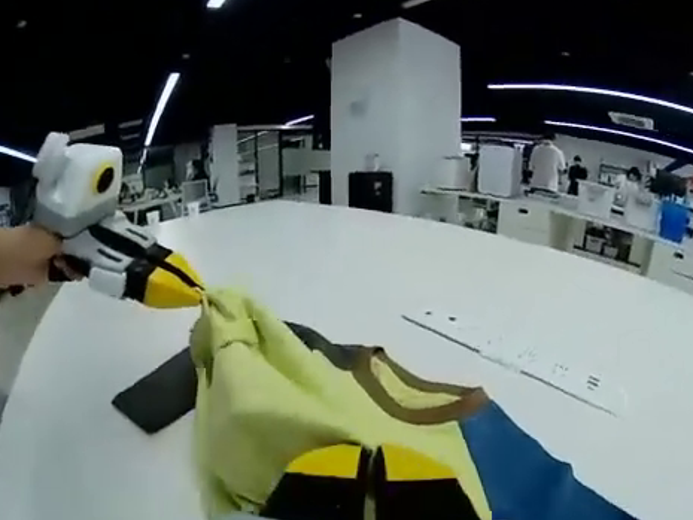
Question: What's the distance to pixel 261,137 from the camera position? Use centimetres. Tell me briefly.
Answer: It's 602 cm away.

Question: Depth to pixel 263,286, please. Use centimetres. Tell me briefly.
Answer: 53 cm.

Question: What distance separates pixel 261,137 from pixel 498,423? Use centimetres. Tell me briefly.
Answer: Just about 668 cm.

Question: For this image, is pixel 498,423 less than 10 cm away from the camera?
Answer: no

